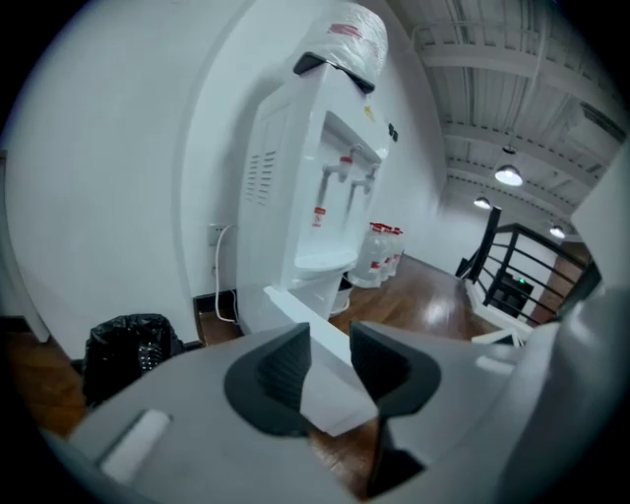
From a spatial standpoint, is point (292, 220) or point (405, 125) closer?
point (292, 220)

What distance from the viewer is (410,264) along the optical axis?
204.7cm

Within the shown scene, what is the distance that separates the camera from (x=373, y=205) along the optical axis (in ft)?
1.390

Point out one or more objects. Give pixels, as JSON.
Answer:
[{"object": "door", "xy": [330, 389]}, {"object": "black railing", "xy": [522, 265]}]

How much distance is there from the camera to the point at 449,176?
3206mm

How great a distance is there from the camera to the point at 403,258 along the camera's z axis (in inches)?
88.48

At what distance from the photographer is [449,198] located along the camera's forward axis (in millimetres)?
3263

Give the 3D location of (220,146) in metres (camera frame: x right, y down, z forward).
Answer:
(-0.345, -0.361, 0.396)

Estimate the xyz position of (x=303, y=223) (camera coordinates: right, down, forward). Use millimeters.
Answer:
(-33, -52, 292)

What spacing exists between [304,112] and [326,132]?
5.8cm

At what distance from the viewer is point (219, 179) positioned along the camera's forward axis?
0.441 metres

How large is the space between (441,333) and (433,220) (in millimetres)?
3879

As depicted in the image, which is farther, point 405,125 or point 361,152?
point 405,125

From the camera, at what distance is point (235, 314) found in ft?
1.946

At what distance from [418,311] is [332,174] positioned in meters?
1.178

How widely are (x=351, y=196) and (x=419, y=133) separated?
2033 millimetres

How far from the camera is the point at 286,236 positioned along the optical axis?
0.245 m

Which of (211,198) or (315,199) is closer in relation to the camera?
(315,199)
